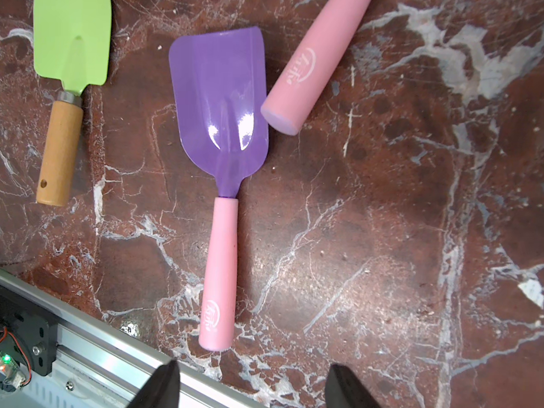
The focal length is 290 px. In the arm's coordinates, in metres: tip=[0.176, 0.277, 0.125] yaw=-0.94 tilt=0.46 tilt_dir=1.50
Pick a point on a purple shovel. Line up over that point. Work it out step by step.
Purple shovel: pixel (216, 62)
Going straight down, the gripper lands at: (312, 260)
Error right in the picture ≈ -0.064 m
Error up in the picture ≈ 0.124 m
Picture right, in the arm's axes = (cos(yaw), sin(yaw)) = (cos(-0.94), sin(-0.94)) = (0.590, -0.808)
Picture up, in the arm's axes = (-sin(yaw), cos(yaw)) = (0.808, 0.590)
Move = error right × picture right + error up × picture up = -0.064 × (0.590, -0.808) + 0.124 × (0.808, 0.590) = (0.062, 0.125) m
Target = tip + move = (0.176, 0.277) + (0.062, 0.125) = (0.238, 0.402) m
Distance to move = √(0.062² + 0.125²) = 0.140 m
Lined up before moving (within 0.02 m)? 0.140 ≥ 0.02, so no
